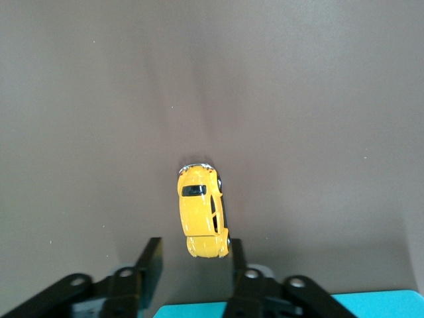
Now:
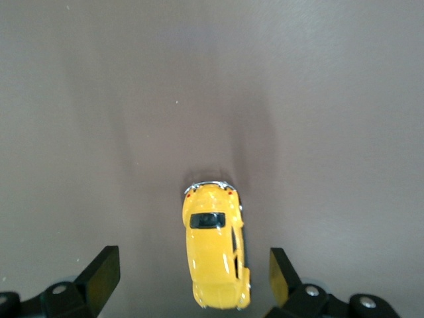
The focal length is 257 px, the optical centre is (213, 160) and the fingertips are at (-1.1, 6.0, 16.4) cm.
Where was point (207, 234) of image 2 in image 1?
[193, 199]
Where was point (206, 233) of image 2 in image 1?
[193, 199]
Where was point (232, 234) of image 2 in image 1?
[211, 199]
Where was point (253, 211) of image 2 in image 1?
[228, 184]
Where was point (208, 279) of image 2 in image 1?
[196, 234]
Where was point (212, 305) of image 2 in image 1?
[201, 255]
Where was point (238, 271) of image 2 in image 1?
[217, 228]
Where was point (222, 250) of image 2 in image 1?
[205, 212]
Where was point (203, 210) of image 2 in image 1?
[191, 183]
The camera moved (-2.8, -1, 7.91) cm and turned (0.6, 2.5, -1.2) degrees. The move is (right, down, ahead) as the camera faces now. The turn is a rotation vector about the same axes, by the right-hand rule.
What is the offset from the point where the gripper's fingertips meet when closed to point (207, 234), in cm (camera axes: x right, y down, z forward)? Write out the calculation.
Match in image 1: (193, 199)
Lens distortion: small
With the camera's turn undone = (193, 199) rotated by (-0.6, -2.5, 1.2) degrees = (181, 201)
Disparity in y = 201 - 234 = -33 px
Pixels from centre = 201 - 160 = 41 px
Depth = (focal length * move down - pixels from centre * move ahead) / disparity = (257 * (-1) - 41 * 7.91) / (-33) = (-257 - 324.31) / (-33) = -581.31 / (-33) = 17.6 cm
Right of the camera = (x - centre x) * depth / focal length = (207 - 213) * 17.6 / 257 = -0.4 cm
Down from the camera = (y - centre y) * depth / focal length = (234 - 160) * 17.6 / 257 = 5.1 cm
Offset = (right, down, depth) - fingertips = (-0.4, 5.1, 17.6) - (-1.1, 6.0, 16.4) = (0.7, -0.9, 1.2) cm
If I closed now, would that point be between the fingertips? maybe
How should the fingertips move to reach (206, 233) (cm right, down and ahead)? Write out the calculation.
Match in image 1: (193, 199)
Lens distortion: small
With the camera's turn undone = (193, 199) rotated by (-0.6, -2.5, 1.2) degrees = (181, 201)
Disparity in y = 201 - 233 = -32 px
Pixels from centre = 201 - 160 = 41 px
Depth = (focal length * move down - pixels from centre * move ahead) / disparity = (257 * (-1) - 41 * 7.91) / (-32) = (-257 - 324.31) / (-32) = -581.31 / (-32) = 18.2 cm
Right of the camera = (x - centre x) * depth / focal length = (206 - 213) * 18.2 / 257 = -0.5 cm
Down from the camera = (y - centre y) * depth / focal length = (233 - 160) * 18.2 / 257 = 5.2 cm
Offset = (right, down, depth) - fingertips = (-0.5, 5.2, 18.2) - (-1.1, 6.0, 16.4) = (0.6, -0.8, 1.8) cm
If I closed now, would that point be between the fingertips? no
